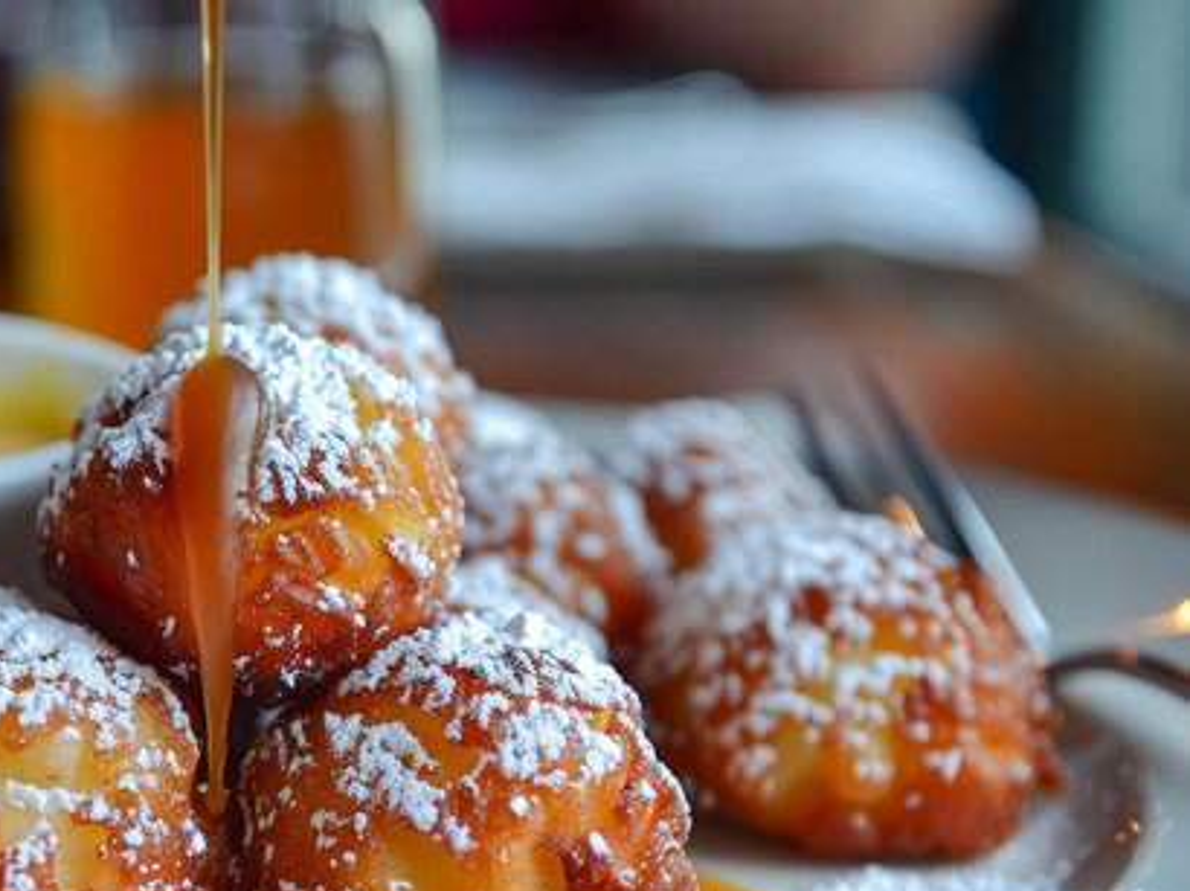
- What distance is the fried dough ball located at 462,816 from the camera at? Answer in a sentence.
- The camera is 363 mm from the fried dough ball located at 462,816.
